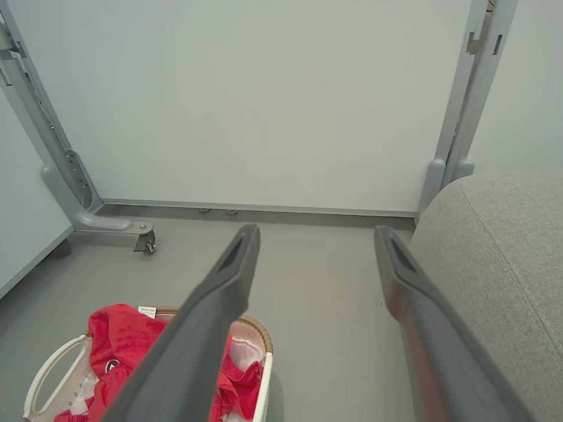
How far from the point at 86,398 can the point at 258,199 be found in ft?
1.790

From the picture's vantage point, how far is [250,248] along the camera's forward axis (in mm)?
98

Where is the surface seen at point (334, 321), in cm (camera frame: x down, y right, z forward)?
(23.3, 11.2, 60.0)

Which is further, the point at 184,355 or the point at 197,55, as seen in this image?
the point at 197,55

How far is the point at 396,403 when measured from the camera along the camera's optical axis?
18.30 inches

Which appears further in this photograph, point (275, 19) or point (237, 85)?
point (237, 85)

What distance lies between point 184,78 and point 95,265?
0.543m

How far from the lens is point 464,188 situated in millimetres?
403

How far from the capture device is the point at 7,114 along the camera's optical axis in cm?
63.2

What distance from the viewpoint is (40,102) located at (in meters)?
0.739

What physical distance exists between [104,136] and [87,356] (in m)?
0.562

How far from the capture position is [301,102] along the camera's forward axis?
2.144 ft

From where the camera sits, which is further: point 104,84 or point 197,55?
point 104,84

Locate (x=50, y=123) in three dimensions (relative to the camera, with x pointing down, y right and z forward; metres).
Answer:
(-0.223, -0.591, 0.769)

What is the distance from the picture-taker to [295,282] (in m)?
0.694

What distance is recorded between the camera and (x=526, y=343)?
22.5cm

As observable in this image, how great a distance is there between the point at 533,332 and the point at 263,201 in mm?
673

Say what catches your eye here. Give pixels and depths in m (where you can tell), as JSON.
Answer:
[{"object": "seat", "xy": [546, 264], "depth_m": 0.255}, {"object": "basket", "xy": [51, 373]}]
